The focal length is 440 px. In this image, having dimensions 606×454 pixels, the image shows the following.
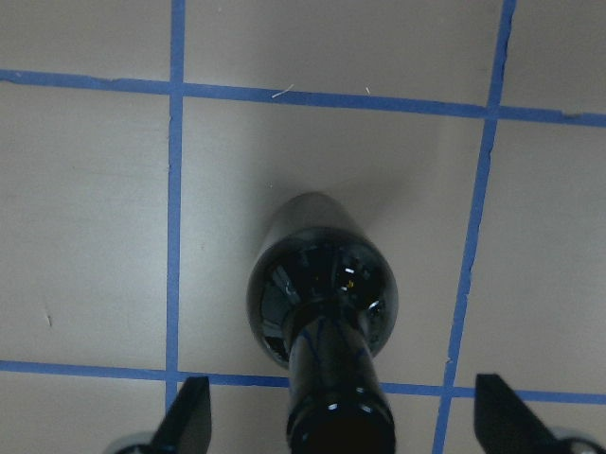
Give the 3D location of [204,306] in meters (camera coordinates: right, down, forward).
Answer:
(-0.085, 0.068, 0.366)

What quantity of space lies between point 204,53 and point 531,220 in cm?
28.7

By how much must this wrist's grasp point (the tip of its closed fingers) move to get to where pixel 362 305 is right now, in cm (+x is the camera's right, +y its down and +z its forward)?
(1.1, -2.5, 2.5)

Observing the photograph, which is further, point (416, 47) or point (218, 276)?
point (218, 276)

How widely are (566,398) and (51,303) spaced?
45.3 centimetres

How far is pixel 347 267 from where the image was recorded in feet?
0.630

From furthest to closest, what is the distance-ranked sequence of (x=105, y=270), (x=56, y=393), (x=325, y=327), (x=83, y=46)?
(x=56, y=393), (x=105, y=270), (x=83, y=46), (x=325, y=327)

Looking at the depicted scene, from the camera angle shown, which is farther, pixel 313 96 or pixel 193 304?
pixel 193 304

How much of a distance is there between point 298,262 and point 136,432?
297mm

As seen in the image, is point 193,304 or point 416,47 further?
point 193,304

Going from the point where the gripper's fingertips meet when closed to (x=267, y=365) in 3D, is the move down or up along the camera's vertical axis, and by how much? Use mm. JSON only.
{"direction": "down", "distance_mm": 62}

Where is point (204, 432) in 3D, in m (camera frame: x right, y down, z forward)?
(-0.033, 0.066, 0.139)

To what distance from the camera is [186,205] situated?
0.348m

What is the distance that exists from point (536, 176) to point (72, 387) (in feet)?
1.400

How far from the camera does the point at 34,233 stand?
13.82 inches

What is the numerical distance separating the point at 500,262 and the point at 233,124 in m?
0.242

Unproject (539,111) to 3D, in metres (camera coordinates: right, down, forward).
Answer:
(0.178, -0.088, 0.335)

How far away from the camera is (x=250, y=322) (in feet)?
0.683

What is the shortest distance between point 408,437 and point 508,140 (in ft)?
0.889

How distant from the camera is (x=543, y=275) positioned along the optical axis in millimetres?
363

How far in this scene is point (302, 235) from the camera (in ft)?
0.685

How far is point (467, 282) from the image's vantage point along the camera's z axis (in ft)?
1.193

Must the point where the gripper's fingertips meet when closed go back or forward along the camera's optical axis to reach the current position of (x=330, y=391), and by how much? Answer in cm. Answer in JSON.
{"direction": "back", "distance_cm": 4.2}

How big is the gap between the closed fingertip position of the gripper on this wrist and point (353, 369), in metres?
0.035

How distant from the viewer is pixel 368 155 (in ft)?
1.118

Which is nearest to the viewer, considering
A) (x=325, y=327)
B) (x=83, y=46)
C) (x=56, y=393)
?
(x=325, y=327)

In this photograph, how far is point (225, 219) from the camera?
1.149ft
